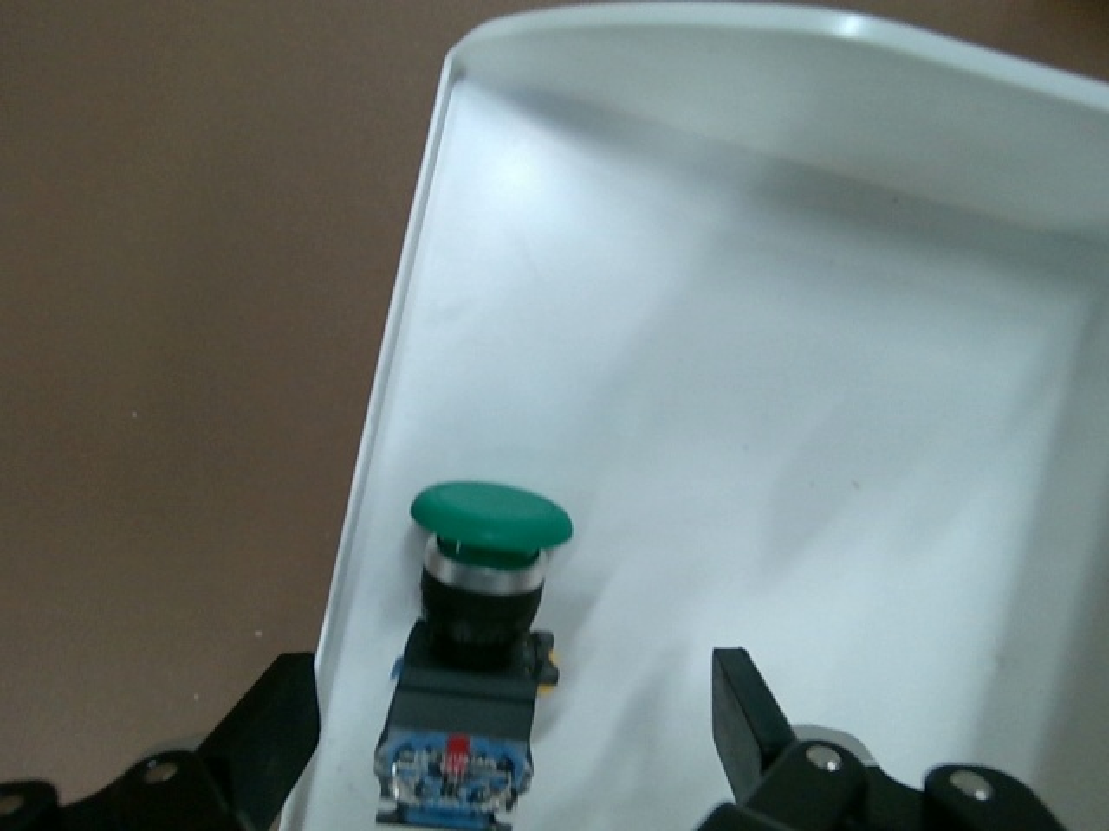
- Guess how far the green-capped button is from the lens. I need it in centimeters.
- That's 14.8 centimetres.
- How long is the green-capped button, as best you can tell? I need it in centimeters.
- I'd say 3.7 centimetres.
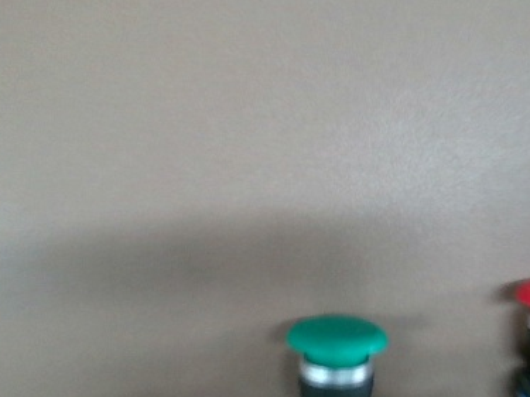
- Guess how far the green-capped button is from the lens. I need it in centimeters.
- That's 20.1 centimetres.
